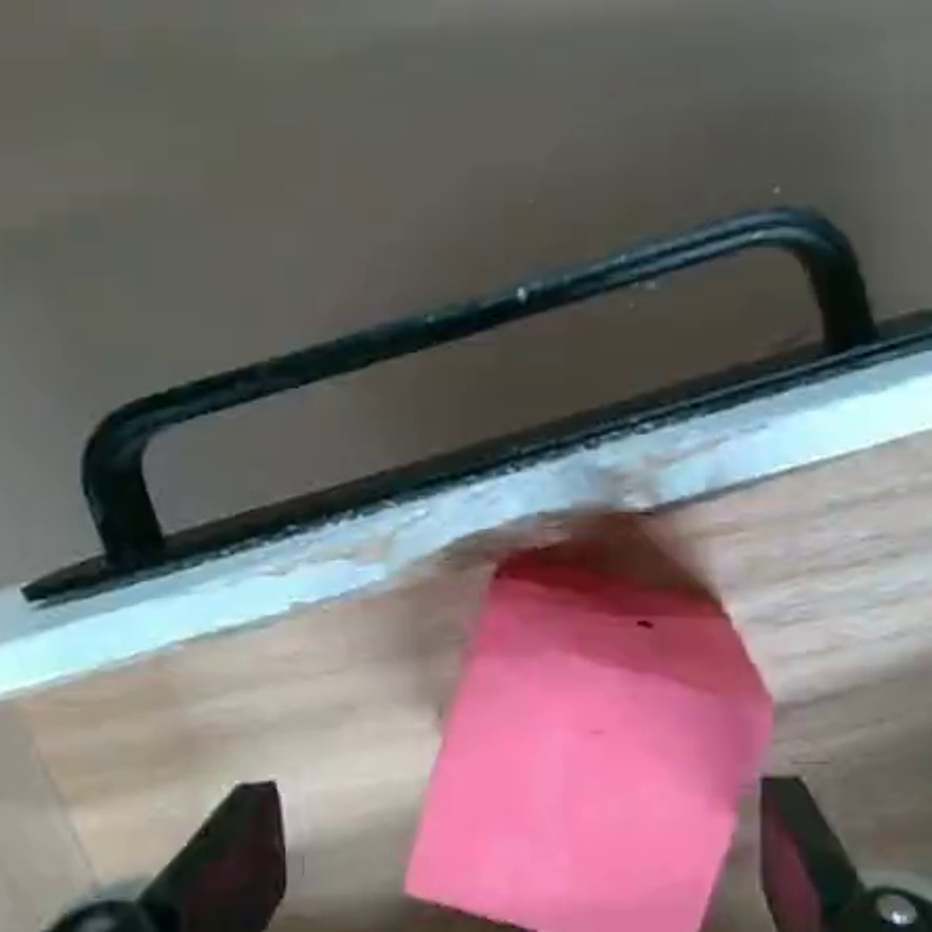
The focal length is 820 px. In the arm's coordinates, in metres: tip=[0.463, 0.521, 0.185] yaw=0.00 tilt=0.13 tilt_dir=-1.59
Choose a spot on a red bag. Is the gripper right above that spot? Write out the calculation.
Red bag: at (592, 779)
Spot straight below the gripper: (529, 783)
Error right in the picture: about 0.013 m
Error up in the picture: about 0.002 m
Picture right, in the arm's axes = (cos(yaw), sin(yaw)) = (cos(0.00), sin(0.00)) = (1.000, 0.000)
Picture up, in the arm's axes = (-sin(yaw), cos(yaw)) = (0.000, 1.000)
Move = error right * picture right + error up * picture up = 0.013 * (1.000, 0.000) + 0.002 * (0.000, 1.000) = (0.013, 0.002) m
New position = tip + move = (0.463, 0.521) + (0.013, 0.002) = (0.476, 0.523) m
Length of the move = sqrt(0.013^2 + 0.002^2) = 0.013 m
Lined up (within 0.02 m)? 0.013 < 0.02, so yes
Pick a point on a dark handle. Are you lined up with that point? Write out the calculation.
Dark handle: at (462, 322)
Spot straight below the gripper: (529, 783)
Error right in the picture: about -0.013 m
Error up in the picture: about 0.086 m
Picture right, in the arm's axes = (cos(yaw), sin(yaw)) = (cos(0.00), sin(0.00)) = (1.000, 0.000)
Picture up, in the arm's axes = (-sin(yaw), cos(yaw)) = (0.000, 1.000)
Move = error right * picture right + error up * picture up = -0.013 * (1.000, 0.000) + 0.086 * (0.000, 1.000) = (-0.013, 0.086) m
New position = tip + move = (0.463, 0.521) + (-0.013, 0.086) = (0.450, 0.607) m
Length of the move = sqrt((-0.013)^2 + 0.086^2) = 0.087 m
Lined up (within 0.02 m)? 0.087 >= 0.02, so no
